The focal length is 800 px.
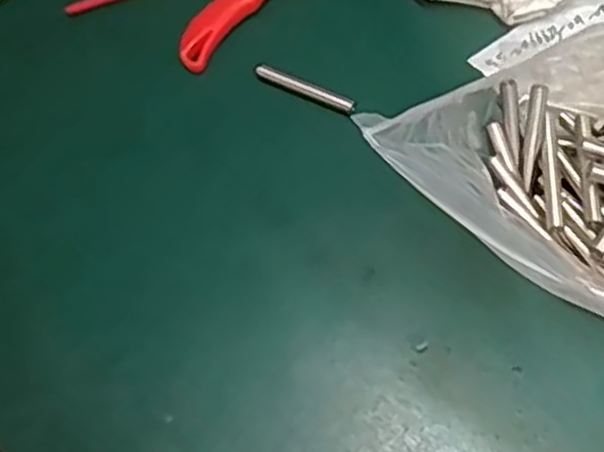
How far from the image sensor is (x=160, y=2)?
466 mm

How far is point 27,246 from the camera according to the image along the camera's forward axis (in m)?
0.412

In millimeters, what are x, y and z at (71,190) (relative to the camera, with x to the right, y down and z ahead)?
(-114, -19, 417)

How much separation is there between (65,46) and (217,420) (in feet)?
0.753

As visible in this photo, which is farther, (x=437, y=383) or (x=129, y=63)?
(x=129, y=63)

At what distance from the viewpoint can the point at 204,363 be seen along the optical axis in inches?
14.48

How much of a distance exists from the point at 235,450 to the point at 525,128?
187mm

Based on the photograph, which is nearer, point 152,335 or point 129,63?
point 152,335

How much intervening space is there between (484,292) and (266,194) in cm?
12.0

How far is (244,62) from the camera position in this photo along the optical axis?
0.444m

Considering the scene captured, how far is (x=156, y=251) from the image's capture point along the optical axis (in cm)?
39.6

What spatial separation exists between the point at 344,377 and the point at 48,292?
0.488 feet

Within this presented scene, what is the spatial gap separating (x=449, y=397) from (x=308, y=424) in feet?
0.198

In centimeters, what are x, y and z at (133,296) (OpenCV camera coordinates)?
(-7.7, 3.2, 38.9)

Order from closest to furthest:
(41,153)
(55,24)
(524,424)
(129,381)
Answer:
(524,424) → (129,381) → (41,153) → (55,24)

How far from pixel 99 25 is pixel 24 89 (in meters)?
0.057

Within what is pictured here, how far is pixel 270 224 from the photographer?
15.58 inches

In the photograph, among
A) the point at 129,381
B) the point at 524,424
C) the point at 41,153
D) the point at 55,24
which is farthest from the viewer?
the point at 55,24

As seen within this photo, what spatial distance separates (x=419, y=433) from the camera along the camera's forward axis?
337mm

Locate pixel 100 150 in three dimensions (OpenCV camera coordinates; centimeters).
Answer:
(-10.1, -3.9, 42.0)

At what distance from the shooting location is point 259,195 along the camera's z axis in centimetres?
40.4

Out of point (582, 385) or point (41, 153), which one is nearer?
point (582, 385)

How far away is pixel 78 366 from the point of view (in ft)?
1.239
